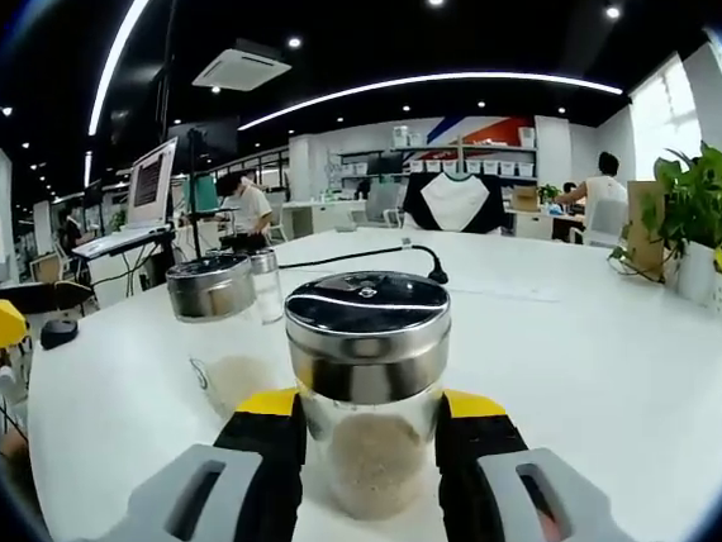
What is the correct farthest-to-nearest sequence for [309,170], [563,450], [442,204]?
[309,170] > [442,204] > [563,450]

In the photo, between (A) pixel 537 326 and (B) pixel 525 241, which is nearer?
(A) pixel 537 326

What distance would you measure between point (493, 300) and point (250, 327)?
0.332 m

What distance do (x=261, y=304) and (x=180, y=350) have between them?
11.9cm

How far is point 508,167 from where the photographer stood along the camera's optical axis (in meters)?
3.866

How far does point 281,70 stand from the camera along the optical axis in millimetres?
2384

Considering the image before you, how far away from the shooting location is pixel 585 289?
35.7 cm

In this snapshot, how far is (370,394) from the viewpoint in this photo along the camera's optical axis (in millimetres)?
68

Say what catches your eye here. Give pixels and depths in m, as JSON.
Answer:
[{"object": "brown-filled seasoning bottle", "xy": [369, 400], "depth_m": 0.068}]

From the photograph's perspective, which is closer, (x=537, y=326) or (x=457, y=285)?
(x=537, y=326)

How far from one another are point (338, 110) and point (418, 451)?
6155mm

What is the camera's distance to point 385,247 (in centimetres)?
72.6

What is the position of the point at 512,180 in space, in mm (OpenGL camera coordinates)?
(2603, 1579, -3907)

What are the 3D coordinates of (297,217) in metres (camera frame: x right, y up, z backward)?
(-0.934, 0.782, -3.769)

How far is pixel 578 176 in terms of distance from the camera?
3397mm

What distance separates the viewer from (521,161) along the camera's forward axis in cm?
385.0

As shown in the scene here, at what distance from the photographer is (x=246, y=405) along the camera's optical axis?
85 millimetres

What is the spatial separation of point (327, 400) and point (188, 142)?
6.723 ft
